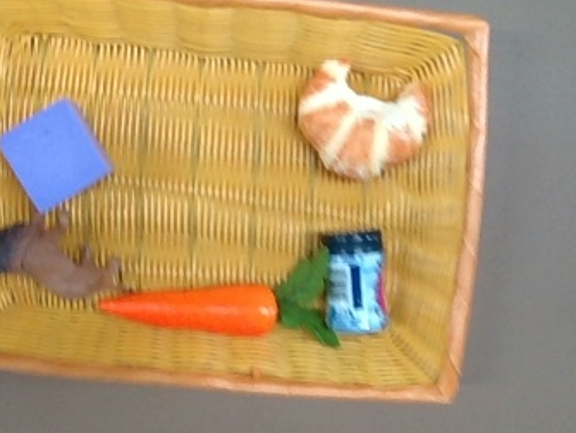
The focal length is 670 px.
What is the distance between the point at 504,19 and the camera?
56.1 cm

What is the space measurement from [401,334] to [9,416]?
0.339 metres

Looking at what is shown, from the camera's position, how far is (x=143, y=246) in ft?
1.780

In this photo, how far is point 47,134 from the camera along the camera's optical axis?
46.3 cm

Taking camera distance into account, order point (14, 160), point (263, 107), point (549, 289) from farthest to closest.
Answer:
point (549, 289)
point (263, 107)
point (14, 160)

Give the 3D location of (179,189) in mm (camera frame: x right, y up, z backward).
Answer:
(-89, 22, -542)

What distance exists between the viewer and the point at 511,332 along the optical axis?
1.913 ft

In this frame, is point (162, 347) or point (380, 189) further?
point (380, 189)

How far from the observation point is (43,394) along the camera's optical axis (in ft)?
1.779

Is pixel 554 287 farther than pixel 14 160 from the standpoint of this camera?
Yes

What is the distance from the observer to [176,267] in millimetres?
547

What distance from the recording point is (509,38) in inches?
22.15

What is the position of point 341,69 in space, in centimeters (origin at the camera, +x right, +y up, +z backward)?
(3.9, 11.1, -51.6)

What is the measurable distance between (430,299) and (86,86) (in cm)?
32.3

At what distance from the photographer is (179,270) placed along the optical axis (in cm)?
54.7

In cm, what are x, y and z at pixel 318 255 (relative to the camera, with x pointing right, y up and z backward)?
(2.4, -3.1, -53.0)

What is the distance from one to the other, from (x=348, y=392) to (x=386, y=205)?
0.156 m

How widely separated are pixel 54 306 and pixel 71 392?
0.256 ft

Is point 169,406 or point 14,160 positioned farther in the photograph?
point 169,406

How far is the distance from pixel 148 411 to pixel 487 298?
30.3 centimetres

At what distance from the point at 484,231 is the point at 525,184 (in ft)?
0.167

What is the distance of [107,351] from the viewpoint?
0.494 metres

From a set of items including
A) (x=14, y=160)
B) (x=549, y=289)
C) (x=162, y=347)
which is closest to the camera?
(x=14, y=160)
